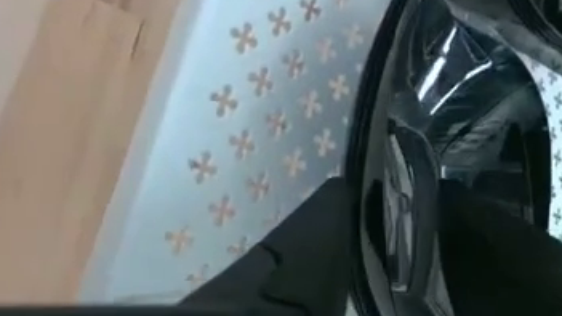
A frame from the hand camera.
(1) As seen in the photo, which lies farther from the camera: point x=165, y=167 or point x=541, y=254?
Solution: point x=165, y=167
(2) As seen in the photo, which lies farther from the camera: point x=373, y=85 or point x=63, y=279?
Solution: point x=63, y=279
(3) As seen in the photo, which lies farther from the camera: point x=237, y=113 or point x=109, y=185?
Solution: point x=109, y=185
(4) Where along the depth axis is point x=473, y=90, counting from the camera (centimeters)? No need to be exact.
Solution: 13
